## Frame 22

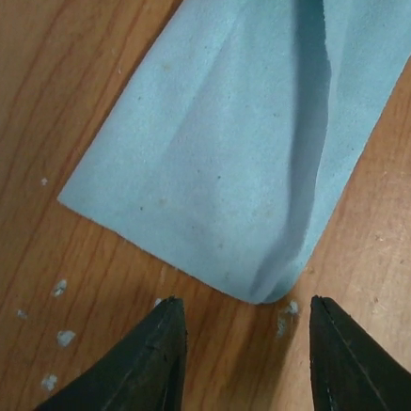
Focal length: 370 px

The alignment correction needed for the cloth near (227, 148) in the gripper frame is 0.006 m left and 0.037 m up.
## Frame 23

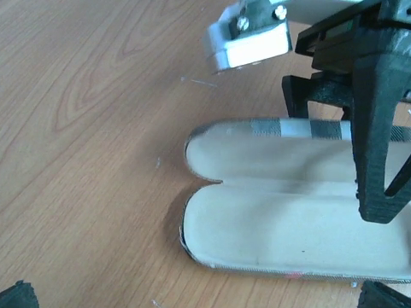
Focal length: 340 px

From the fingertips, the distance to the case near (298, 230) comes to 0.156 m.
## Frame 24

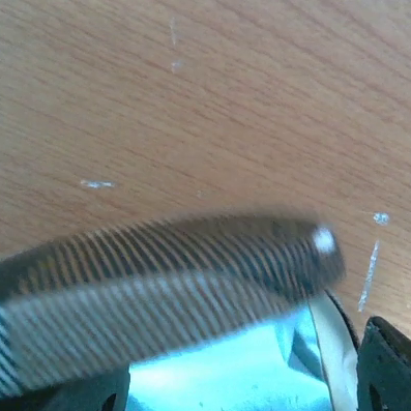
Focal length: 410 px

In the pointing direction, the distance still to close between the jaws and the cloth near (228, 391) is 0.016 m.
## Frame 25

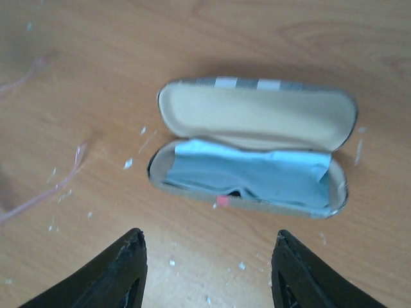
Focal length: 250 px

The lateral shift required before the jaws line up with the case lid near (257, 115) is 0.042 m right.
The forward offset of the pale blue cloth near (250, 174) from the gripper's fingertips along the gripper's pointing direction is 0.117 m.
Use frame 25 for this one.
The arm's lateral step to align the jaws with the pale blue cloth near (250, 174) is 0.036 m right.
